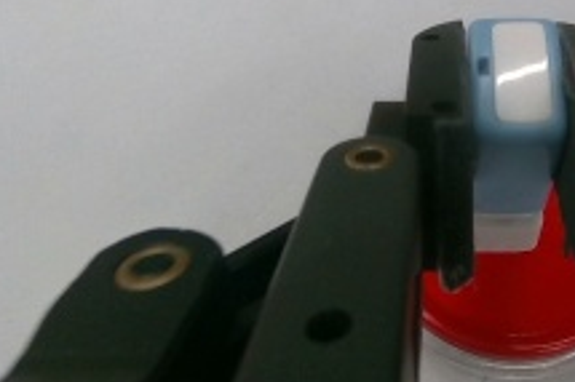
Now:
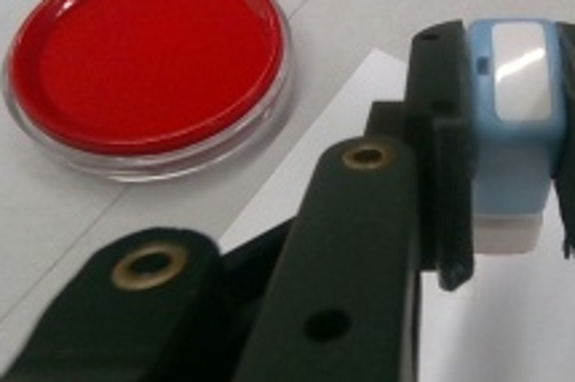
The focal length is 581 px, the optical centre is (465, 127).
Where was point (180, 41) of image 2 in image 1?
hidden
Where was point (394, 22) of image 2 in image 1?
out of view
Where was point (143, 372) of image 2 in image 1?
on the gripper
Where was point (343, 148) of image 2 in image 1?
on the gripper
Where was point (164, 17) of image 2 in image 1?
hidden
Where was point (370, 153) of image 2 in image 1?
on the gripper
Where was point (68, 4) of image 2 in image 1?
hidden
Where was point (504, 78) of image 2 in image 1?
moved
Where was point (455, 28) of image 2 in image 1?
on the gripper
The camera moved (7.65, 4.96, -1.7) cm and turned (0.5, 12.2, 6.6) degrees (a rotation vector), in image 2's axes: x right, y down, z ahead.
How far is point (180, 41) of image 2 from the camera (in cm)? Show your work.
In image 1: hidden, so can't triangulate
Depth by eye ≈ 17.7 cm
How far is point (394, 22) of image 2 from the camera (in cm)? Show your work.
In image 1: out of view, so can't triangulate
Depth by eye ≈ 21.2 cm
